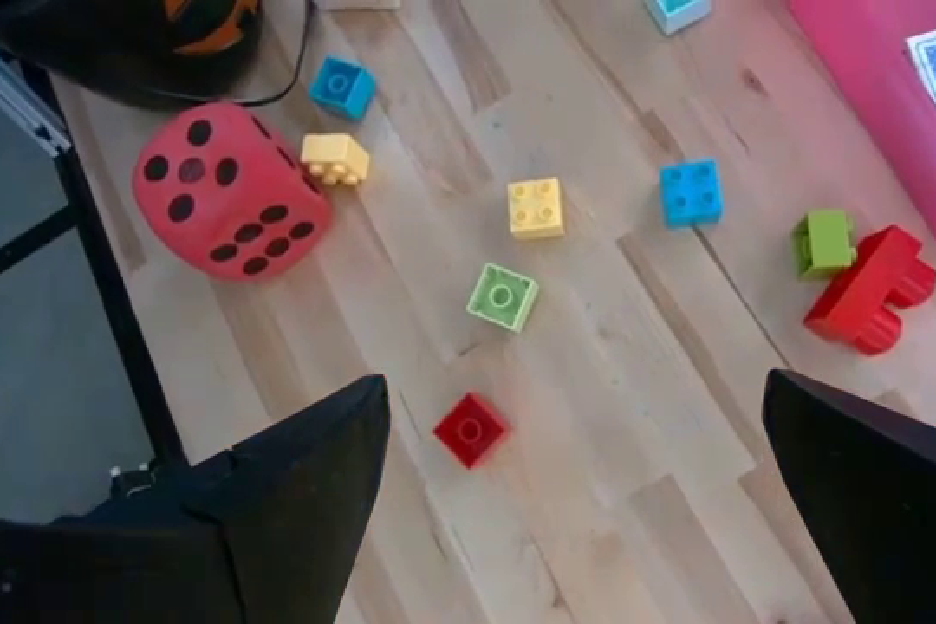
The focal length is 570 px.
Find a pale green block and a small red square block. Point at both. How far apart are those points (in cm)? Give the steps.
Pale green block: at (501, 297), depth ≈ 34.0 cm
Small red square block: at (467, 427), depth ≈ 32.7 cm
Gap across the image ≈ 7.8 cm
Depth gap = 34.0 - 32.7 = 1.3 cm
Distance = √(gap across the image² + depth gap²) = √(7.8² + 1.3²) = 7.9 cm
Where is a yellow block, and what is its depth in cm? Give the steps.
Position in the image: (538, 207)
Edges: (533, 180), (537, 239)
Apparent size = √((537 - 533)² + (239 - 180)²) = 59 px
Physical size ≈ 3.6 cm
Depth = focal length × physical size / apparent size = 570 × 3.6 / 59 = 34.8 cm
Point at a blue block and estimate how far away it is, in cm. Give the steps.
Position in the image: (690, 191)
Edges: (688, 162), (694, 224)
Apparent size = √((694 - 688)² + (224 - 162)²) = 62 px
Physical size ≈ 3.7 cm
Depth = focal length × physical size / apparent size = 570 × 3.7 / 62 = 34.0 cm
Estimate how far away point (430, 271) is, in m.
0.37
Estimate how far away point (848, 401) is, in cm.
9.0
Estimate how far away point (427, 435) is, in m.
0.35
